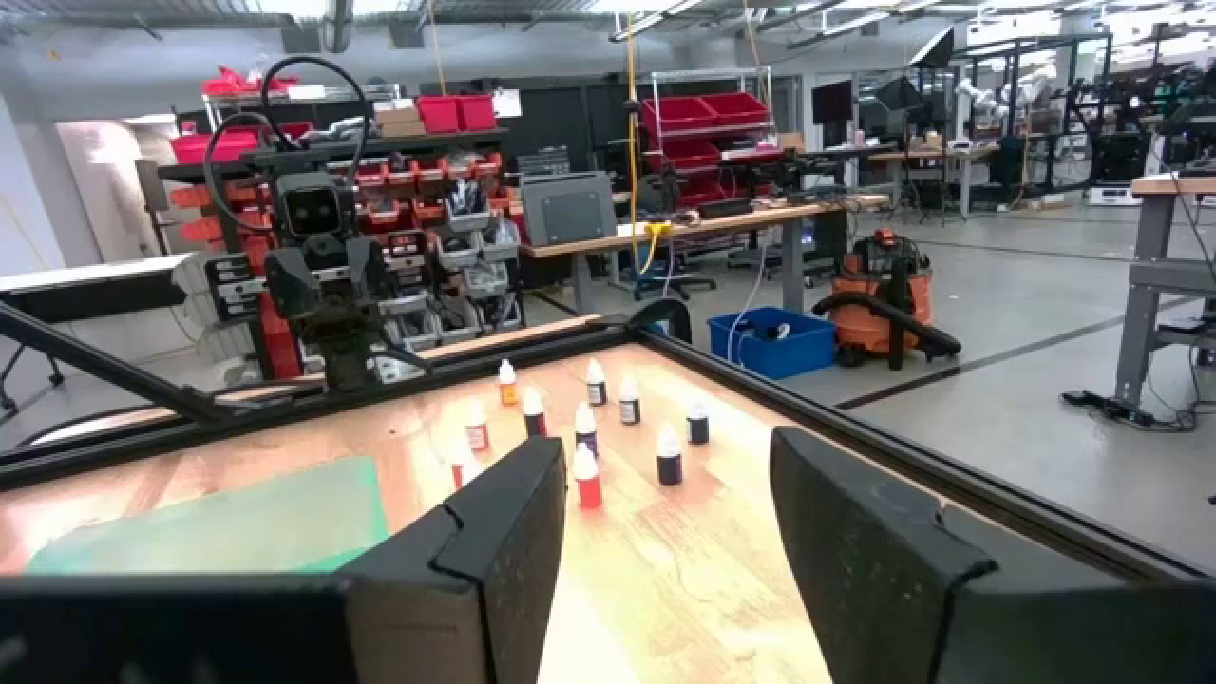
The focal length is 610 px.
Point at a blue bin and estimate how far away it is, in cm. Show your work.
Pixel: (795, 354)
Edge pixels: (711, 343), (833, 343)
Span in pixels = 833 - 711 = 122 px
Real span ≈ 56.9 cm
Depth = focal length × real span / span in pixels = 610 × 56.9 / 122 = 284.5 cm
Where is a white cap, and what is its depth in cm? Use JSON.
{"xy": [584, 468], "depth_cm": 45.1}
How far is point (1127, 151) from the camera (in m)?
4.843
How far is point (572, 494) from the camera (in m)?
0.481
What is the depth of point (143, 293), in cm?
314.9
